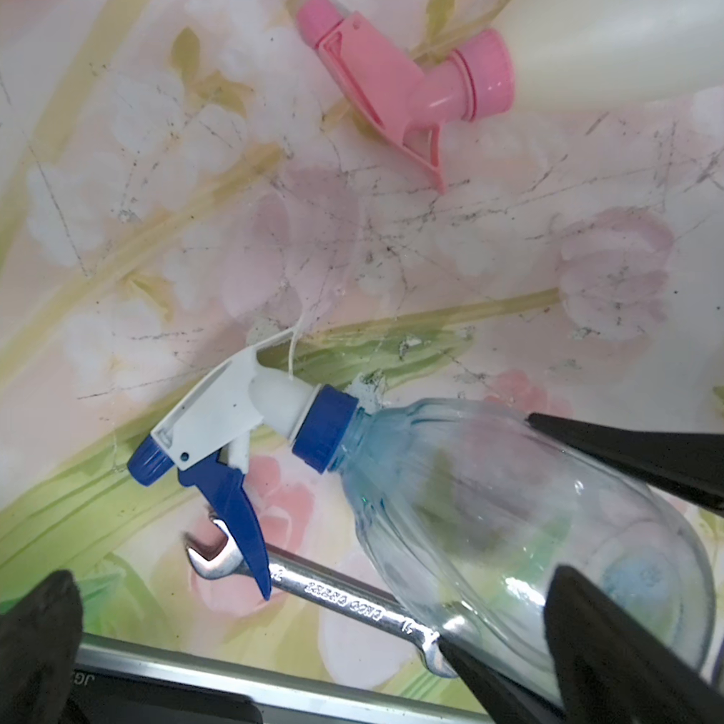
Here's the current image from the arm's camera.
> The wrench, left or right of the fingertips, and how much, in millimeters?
left: 4 millimeters
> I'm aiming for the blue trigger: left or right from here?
left
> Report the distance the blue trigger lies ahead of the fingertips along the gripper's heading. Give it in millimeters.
approx. 81 millimeters
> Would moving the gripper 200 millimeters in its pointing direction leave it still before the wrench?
no
